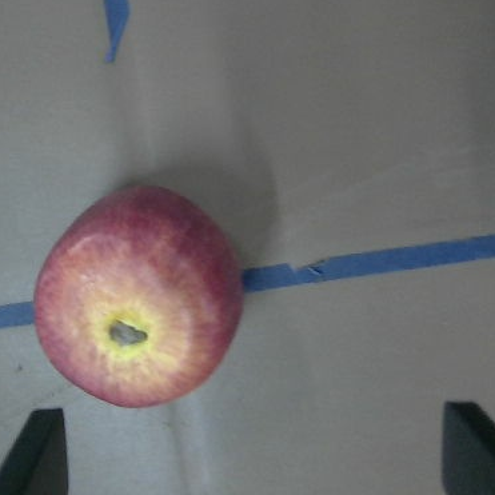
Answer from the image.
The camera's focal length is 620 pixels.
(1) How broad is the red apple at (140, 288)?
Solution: 67 mm.
